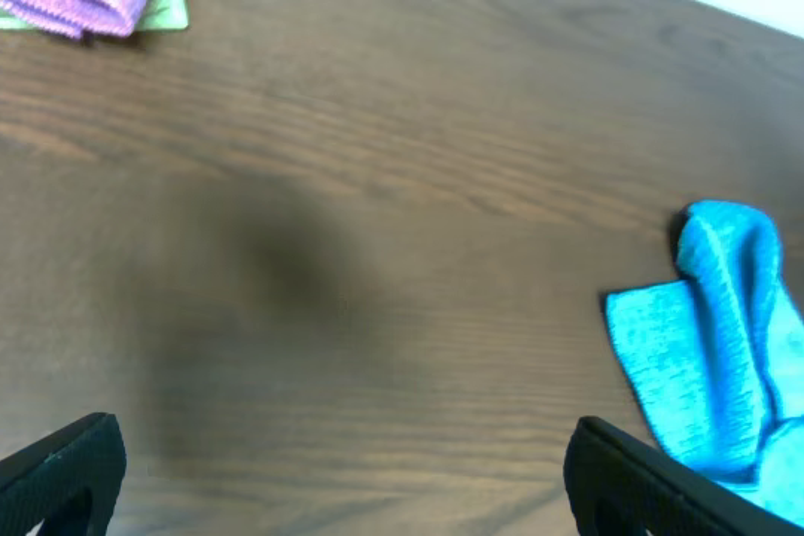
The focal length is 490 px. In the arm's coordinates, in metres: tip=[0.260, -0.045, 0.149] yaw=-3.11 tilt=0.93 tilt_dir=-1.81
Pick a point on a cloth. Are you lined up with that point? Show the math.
Cloth: at (712, 343)
Spot straight below the gripper: (228, 467)
Gap right in the image ≈ 0.340 m
Gap up in the image ≈ 0.088 m
Image right, in the arm's axes = (cos(yaw), sin(yaw)) = (cos(-3.11), sin(-3.11)) = (-1.000, -0.032)
Image up, in the arm's axes = (-sin(yaw), cos(yaw)) = (0.032, -1.000)
Move = gap right × image right + gap up × image up = 0.340 × (-1.000, -0.032) + 0.088 × (0.032, -1.000) = (-0.337, -0.099) m
Goal = tip + move = (0.260, -0.045) + (-0.337, -0.099) = (-0.077, -0.144) m
Distance to move = √((-0.337)² + (-0.099)²) = 0.351 m
Lined up (within 0.02 m)? 0.351 ≥ 0.02, so no
